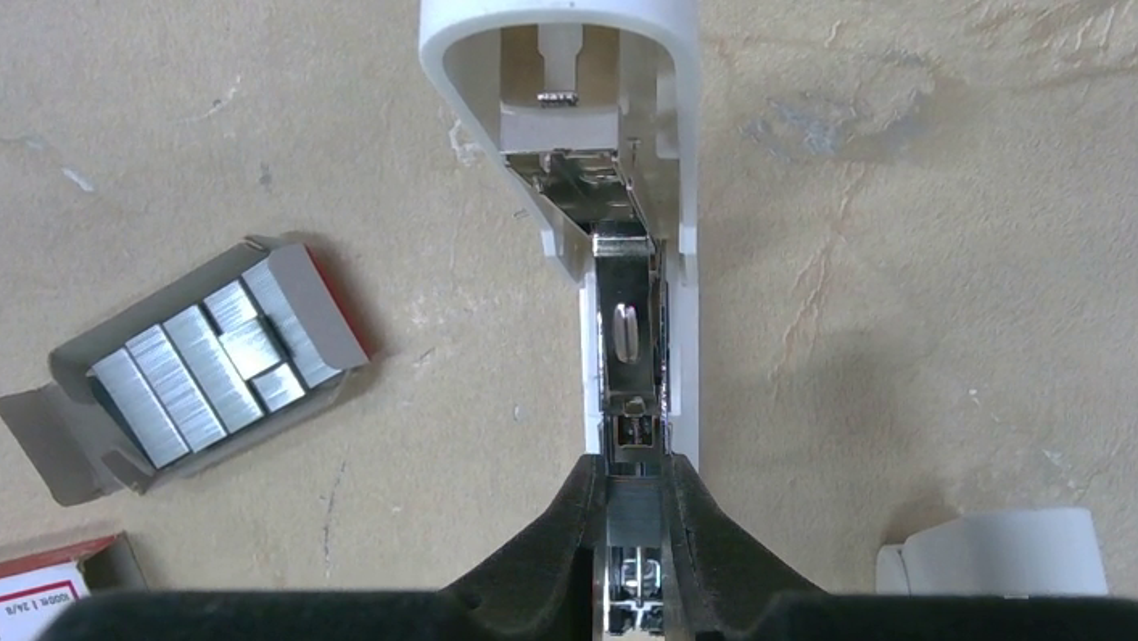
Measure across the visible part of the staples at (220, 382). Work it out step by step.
True size ≈ 3.4 cm
Edge pixels: (180, 314), (245, 424)
Apparent size = sqrt((245 - 180)^2 + (424 - 314)^2) = 128 px
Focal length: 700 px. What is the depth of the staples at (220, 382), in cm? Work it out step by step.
Distance = focal length * true size / apparent size = 700 * 3.4 / 128 = 18.6 cm
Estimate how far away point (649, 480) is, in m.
0.16
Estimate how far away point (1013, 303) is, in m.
0.18
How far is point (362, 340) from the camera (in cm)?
19.1
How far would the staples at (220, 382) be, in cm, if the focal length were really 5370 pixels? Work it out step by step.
Distance = focal length * true size / apparent size = 5370 * 3.4 / 128 = 142.6 cm
